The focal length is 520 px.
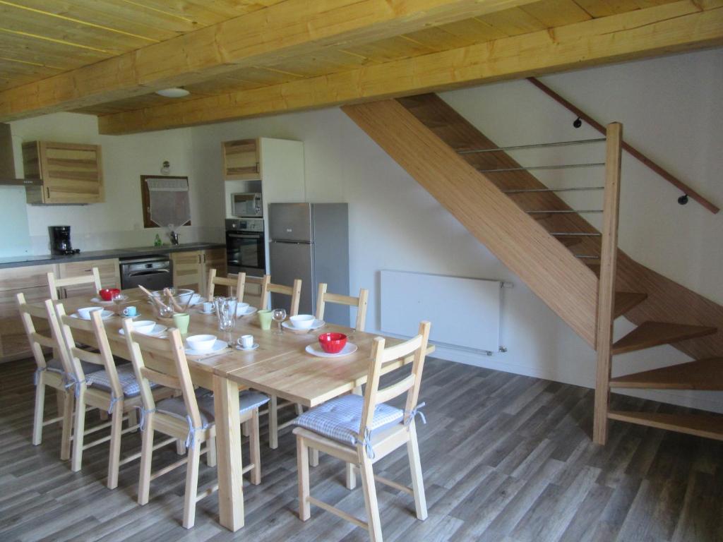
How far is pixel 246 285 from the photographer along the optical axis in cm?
539

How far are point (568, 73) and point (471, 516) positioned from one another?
3.14 meters

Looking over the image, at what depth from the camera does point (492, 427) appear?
133 inches

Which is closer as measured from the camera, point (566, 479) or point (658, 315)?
point (566, 479)

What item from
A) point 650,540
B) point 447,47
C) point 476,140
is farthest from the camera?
point 476,140

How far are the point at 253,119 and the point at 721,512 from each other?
17.4 feet

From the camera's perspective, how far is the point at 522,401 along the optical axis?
12.4 feet

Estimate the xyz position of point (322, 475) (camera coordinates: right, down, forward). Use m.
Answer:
(-0.21, 1.10, 2.80)

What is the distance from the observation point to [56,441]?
10.5 feet

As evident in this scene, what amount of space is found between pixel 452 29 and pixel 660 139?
67.3 inches

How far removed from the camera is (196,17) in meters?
2.67

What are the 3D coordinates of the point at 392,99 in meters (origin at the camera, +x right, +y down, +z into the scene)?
(0.23, -1.28, 3.88)

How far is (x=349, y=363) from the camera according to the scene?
2.31 m

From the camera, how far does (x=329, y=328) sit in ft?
9.69

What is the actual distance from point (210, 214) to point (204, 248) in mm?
685

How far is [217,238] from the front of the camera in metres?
6.44

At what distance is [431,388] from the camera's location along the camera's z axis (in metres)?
4.07

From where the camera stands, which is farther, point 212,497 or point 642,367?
point 642,367

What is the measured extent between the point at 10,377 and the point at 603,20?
504 cm

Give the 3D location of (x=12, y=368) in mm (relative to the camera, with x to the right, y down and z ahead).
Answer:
(-3101, 862, 4609)

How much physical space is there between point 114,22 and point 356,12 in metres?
1.39

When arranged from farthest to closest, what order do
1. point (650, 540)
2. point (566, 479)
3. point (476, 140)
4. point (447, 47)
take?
point (476, 140) → point (447, 47) → point (566, 479) → point (650, 540)
